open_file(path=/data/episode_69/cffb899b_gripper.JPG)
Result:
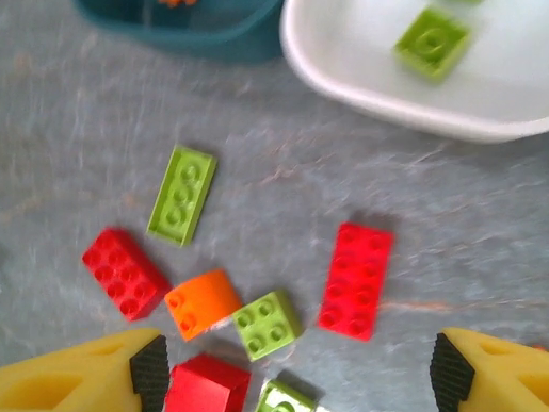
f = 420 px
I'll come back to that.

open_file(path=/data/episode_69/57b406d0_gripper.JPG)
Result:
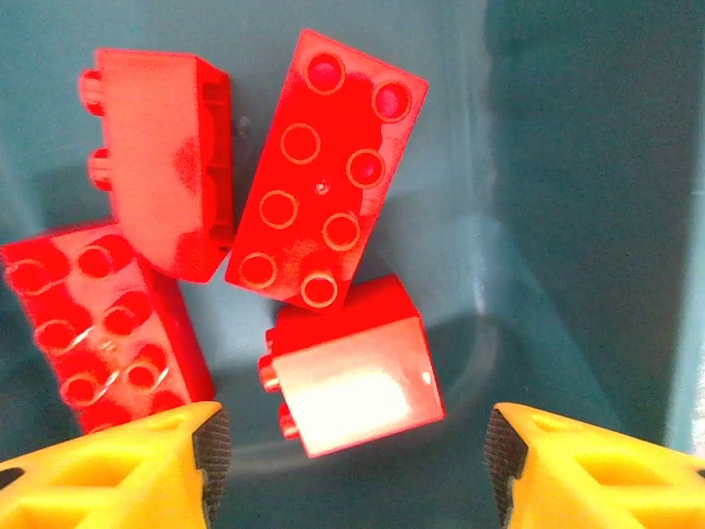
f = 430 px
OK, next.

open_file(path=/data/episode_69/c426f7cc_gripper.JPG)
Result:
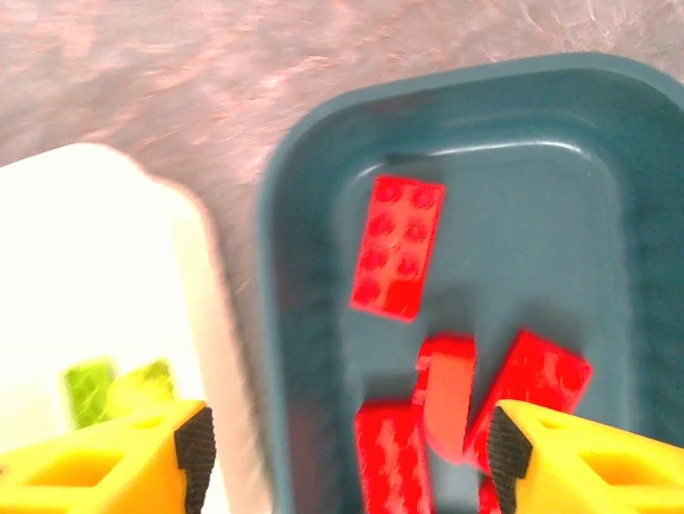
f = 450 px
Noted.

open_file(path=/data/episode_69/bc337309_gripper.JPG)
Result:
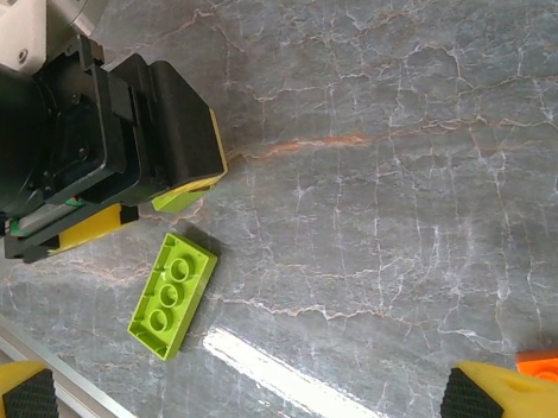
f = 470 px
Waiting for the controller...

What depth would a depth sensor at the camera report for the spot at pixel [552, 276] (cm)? 18.9 centimeters
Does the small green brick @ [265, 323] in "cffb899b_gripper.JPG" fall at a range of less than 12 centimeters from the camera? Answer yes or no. no
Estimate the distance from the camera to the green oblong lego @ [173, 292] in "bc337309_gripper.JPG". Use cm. 25.7 centimeters
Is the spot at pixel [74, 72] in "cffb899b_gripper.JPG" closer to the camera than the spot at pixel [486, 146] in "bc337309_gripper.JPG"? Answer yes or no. no
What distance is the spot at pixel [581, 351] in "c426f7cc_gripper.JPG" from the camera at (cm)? 20.7 centimeters
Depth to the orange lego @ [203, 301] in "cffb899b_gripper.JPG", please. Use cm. 26.6 centimeters
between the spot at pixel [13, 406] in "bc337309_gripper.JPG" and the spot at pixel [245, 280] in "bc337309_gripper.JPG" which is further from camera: the spot at pixel [245, 280] in "bc337309_gripper.JPG"
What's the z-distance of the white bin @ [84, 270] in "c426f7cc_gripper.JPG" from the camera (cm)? 28.4 centimeters
